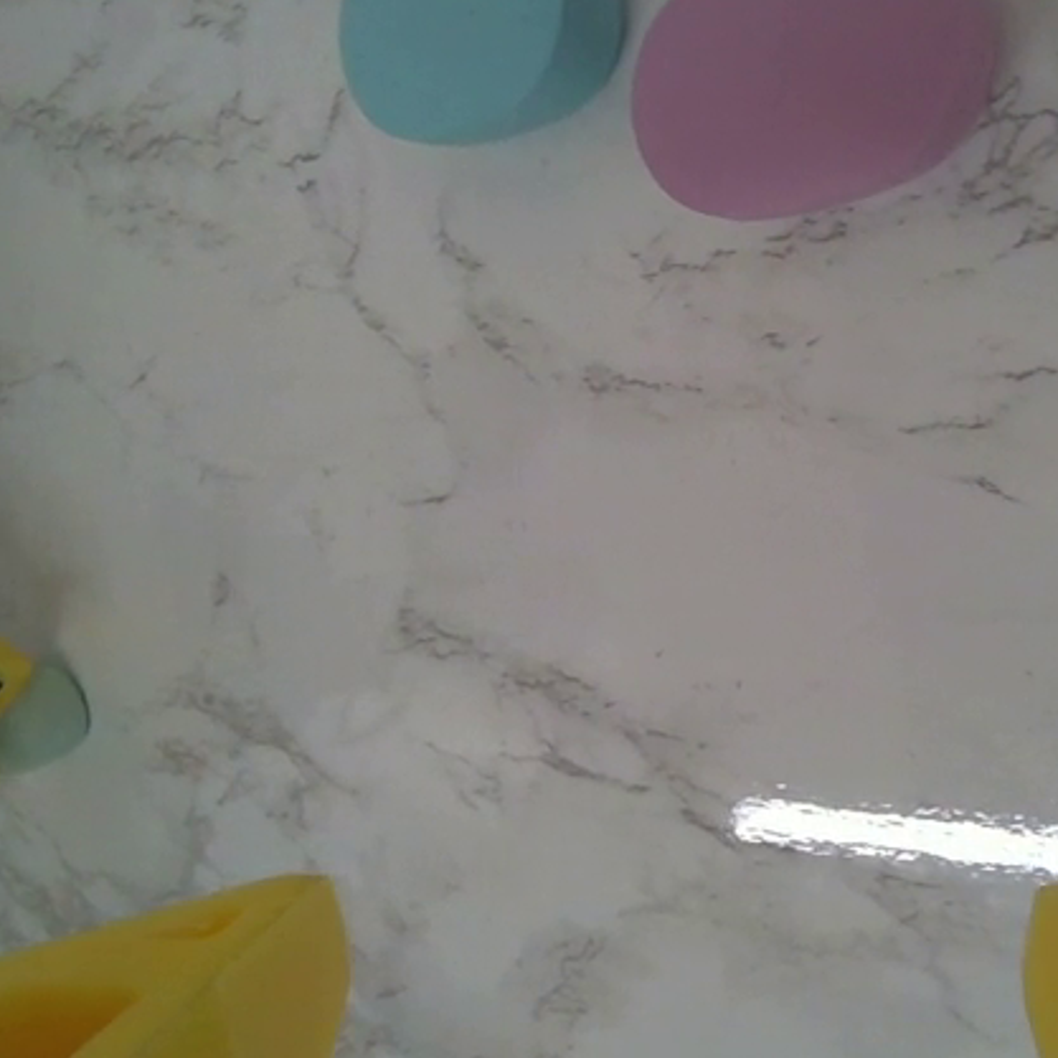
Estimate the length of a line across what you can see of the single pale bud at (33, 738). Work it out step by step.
Physical size: about 4.2 cm
Endpoints: (8, 774), (75, 679)
Apparent size = sqrt((75 - 8)^2 + (774 - 679)^2) = 116 px
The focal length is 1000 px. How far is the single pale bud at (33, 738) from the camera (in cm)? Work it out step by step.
Distance from the camera = focal length * physical size / apparent size = 1000 * 4.2 / 116 = 36.2 cm
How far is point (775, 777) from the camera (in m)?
0.22
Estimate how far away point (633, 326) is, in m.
0.21
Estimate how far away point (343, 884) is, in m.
0.32
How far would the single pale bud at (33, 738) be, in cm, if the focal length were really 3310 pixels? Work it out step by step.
Distance from the camera = focal length * physical size / apparent size = 3310 * 4.2 / 116 = 119.8 cm
